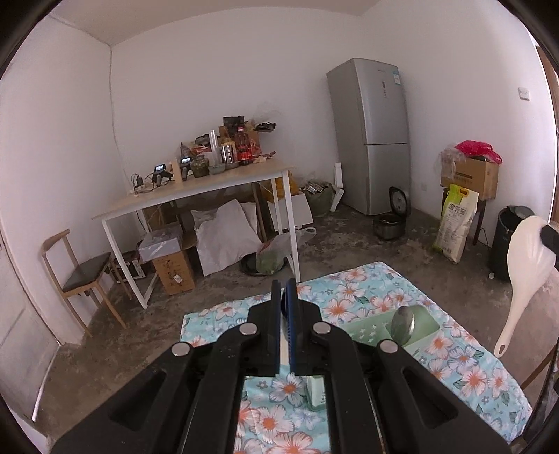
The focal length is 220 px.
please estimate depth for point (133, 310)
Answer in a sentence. From the lens, point (133, 310) is about 120cm away.
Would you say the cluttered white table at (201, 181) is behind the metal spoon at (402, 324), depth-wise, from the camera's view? yes
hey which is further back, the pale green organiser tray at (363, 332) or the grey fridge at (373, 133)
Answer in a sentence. Of the pale green organiser tray at (363, 332) and the grey fridge at (373, 133), the camera is farther from the grey fridge.
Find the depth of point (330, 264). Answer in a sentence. Seen from the camera, point (330, 264) lies at a depth of 145cm.
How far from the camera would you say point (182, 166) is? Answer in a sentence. In camera coordinates, point (182, 166) has a depth of 128cm.
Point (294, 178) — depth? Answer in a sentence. The range from the camera to point (294, 178) is 221cm.
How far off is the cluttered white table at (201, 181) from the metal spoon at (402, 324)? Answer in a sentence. Between the metal spoon at (402, 324) and the cluttered white table at (201, 181), the distance is 108cm.
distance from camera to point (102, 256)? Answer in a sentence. The estimated depth of point (102, 256) from the camera is 110cm.
